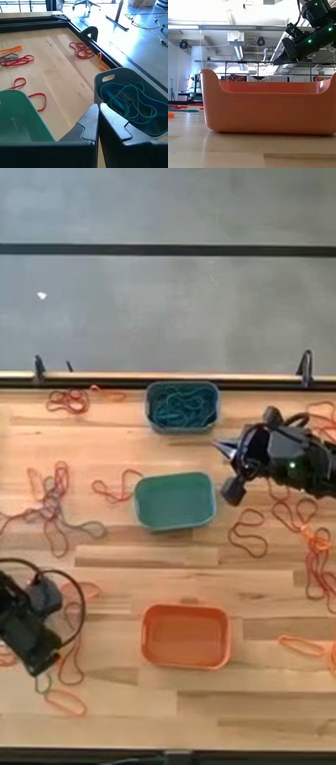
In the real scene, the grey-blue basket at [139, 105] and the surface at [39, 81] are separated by 8.7 inches, point to point.
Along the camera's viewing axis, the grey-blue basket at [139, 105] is 11.4 inches out.
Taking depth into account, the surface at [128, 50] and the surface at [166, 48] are 30.0 inches apart.
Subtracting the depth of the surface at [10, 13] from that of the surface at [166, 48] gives 79.7 inches.
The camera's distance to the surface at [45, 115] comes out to 11.1 inches.
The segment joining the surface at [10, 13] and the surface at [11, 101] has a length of 19.5 inches.
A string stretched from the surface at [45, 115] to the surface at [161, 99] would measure 8.5 inches.
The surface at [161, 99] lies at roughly 10.9 inches from the camera.
